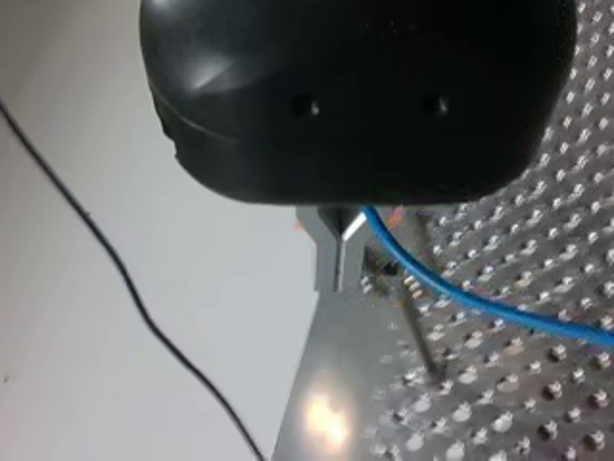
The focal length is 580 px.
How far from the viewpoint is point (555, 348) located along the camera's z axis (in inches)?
11.80

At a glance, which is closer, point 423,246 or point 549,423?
point 549,423

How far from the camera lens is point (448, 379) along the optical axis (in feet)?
1.006

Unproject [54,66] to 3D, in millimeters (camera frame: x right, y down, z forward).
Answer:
(-727, -473, 1688)

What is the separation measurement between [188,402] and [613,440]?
34.45 inches

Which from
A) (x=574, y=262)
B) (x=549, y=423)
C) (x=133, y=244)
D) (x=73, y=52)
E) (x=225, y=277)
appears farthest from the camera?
(x=73, y=52)

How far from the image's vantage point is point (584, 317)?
30.4cm

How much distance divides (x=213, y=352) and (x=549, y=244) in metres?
0.843

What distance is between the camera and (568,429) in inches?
11.01

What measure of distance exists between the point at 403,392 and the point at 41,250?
1239 mm

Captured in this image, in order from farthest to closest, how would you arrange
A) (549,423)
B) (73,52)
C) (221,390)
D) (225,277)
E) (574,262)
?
1. (73,52)
2. (225,277)
3. (221,390)
4. (574,262)
5. (549,423)

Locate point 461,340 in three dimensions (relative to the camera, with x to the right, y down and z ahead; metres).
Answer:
(0.083, 0.060, 0.315)

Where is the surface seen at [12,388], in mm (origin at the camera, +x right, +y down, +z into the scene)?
(-603, 324, 1176)

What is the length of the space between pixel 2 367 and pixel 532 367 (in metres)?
1.206

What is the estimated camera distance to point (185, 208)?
1275mm

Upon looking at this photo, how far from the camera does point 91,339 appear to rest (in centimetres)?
117.9

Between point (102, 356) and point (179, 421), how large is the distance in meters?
0.235

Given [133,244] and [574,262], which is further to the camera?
[133,244]

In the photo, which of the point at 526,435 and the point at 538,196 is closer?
the point at 526,435

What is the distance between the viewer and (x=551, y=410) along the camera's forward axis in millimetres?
286

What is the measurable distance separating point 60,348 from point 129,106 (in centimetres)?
64.3

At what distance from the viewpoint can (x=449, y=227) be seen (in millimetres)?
351

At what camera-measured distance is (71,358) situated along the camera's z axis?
117.0 cm
